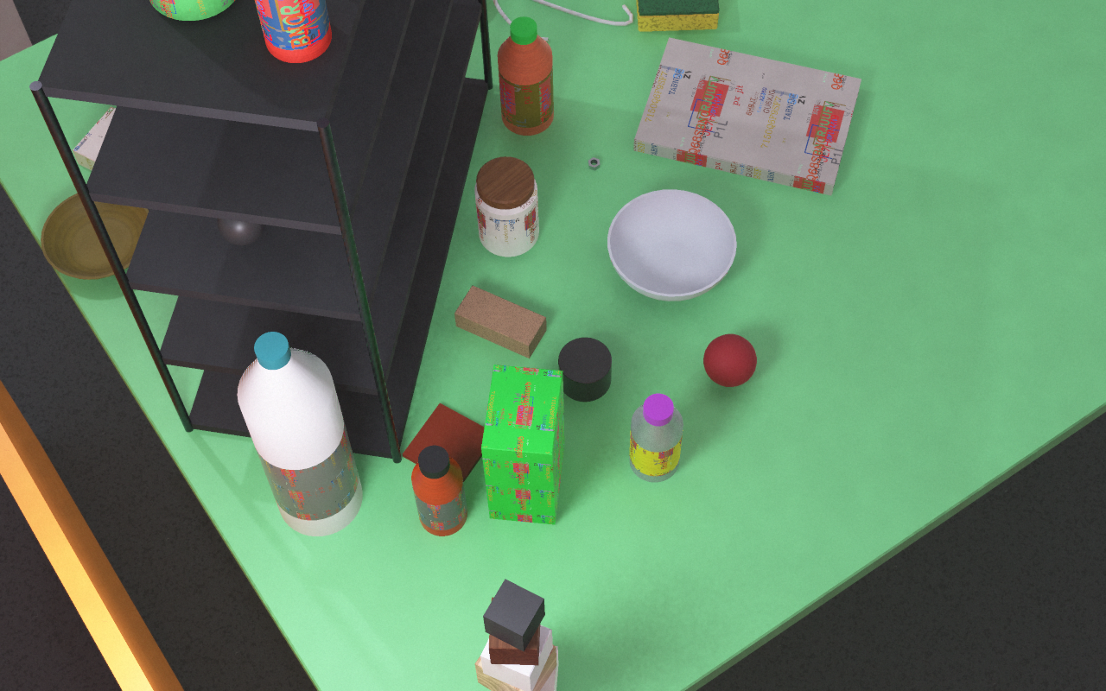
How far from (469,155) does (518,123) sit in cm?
6.9

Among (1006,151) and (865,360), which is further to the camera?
(1006,151)

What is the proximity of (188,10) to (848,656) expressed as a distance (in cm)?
157.8

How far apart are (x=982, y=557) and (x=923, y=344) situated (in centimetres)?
86.8

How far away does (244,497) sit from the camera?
171.2cm

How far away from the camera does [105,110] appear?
1.975 metres

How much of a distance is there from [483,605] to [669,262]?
1.484 ft

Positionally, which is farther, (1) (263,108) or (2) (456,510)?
(2) (456,510)

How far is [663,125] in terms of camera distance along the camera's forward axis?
1.923 metres

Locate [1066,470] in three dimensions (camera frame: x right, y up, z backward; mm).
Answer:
(819, -199, -2624)

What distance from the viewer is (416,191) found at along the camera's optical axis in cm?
172.1

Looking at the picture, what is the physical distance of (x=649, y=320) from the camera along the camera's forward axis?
1813mm

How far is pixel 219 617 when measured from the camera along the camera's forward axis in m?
2.522

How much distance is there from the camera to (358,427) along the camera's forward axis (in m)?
1.738

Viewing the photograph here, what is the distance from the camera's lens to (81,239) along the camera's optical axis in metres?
1.875

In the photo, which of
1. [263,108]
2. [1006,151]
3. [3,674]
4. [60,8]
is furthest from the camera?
[60,8]

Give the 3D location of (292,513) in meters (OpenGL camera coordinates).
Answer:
(-0.261, -0.168, -1.649)
